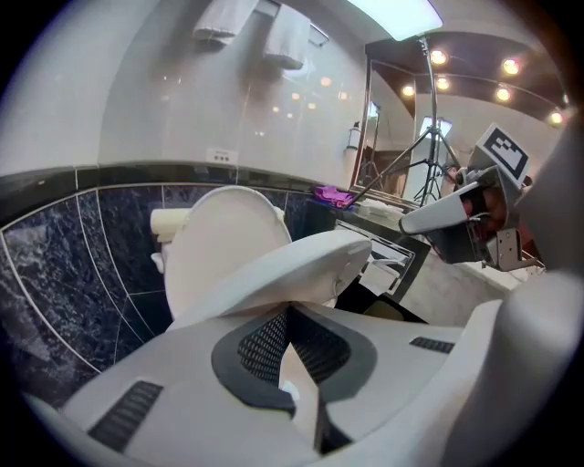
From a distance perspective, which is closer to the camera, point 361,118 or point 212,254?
point 212,254

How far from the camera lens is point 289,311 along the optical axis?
0.319 feet

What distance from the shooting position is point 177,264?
0.236 meters

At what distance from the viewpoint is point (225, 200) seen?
284mm

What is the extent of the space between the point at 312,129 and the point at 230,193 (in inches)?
19.71

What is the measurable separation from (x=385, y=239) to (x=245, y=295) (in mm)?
471

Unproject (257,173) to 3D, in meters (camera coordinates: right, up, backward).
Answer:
(-0.115, 0.217, -0.477)

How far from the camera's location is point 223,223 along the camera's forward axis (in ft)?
0.956

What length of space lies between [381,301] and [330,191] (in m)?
0.720

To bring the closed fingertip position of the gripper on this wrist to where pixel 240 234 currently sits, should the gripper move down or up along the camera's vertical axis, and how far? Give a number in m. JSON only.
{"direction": "up", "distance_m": 0.048}

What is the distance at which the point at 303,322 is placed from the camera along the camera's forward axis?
85 mm

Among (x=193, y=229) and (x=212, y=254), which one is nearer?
(x=193, y=229)

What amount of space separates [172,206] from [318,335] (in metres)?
0.499

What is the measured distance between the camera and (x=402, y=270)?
35.5 cm

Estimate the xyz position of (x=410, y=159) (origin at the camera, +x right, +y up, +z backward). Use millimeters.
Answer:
(797, 486, -671)

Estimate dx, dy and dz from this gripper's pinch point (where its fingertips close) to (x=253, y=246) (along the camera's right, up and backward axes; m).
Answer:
(-0.100, 0.018, -0.235)

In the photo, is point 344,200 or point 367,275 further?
point 344,200

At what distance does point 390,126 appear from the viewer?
0.886 metres

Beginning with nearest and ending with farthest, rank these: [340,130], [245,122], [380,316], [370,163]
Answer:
[245,122]
[340,130]
[380,316]
[370,163]

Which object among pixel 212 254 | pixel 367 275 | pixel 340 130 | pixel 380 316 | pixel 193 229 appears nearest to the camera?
pixel 193 229

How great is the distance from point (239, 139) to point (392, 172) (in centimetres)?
97.0

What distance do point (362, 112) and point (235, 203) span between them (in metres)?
0.972

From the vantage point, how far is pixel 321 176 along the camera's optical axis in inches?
26.01

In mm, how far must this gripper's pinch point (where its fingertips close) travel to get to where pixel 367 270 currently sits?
446

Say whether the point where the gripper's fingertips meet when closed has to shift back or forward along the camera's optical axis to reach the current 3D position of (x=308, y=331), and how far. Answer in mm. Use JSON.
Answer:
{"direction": "back", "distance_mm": 30}

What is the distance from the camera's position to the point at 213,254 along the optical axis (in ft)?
0.941

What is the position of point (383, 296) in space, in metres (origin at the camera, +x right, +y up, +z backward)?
(0.343, -0.234, -0.417)
